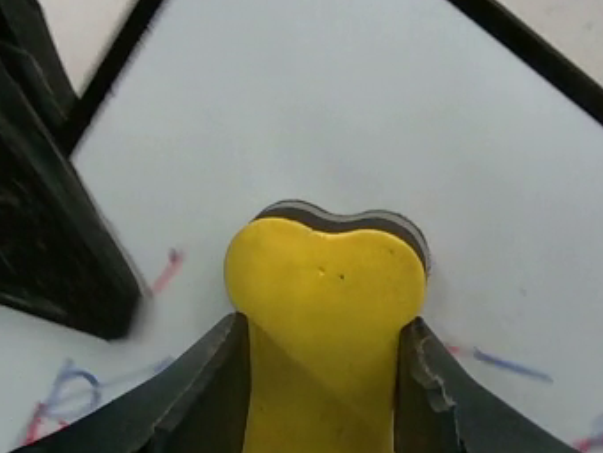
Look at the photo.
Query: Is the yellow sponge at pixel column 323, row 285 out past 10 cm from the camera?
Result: yes
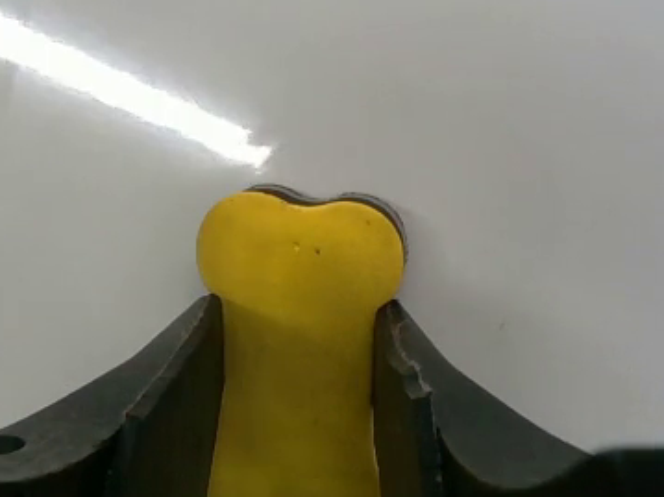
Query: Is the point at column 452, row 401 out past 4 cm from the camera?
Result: yes
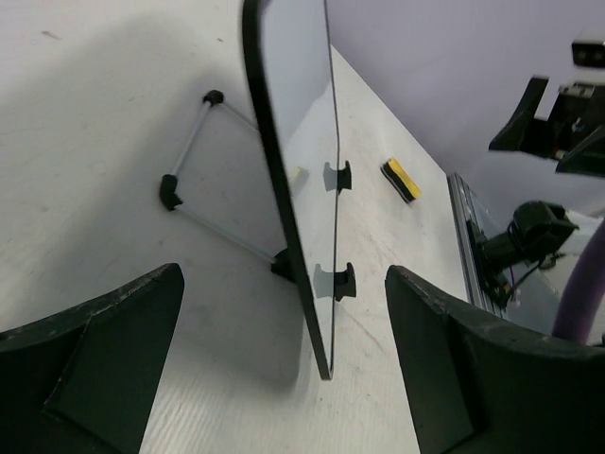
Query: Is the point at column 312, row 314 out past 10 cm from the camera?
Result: yes
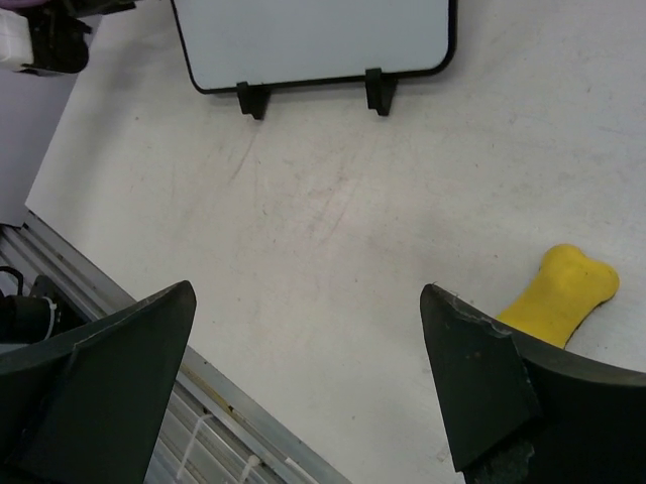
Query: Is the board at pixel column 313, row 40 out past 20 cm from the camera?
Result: yes
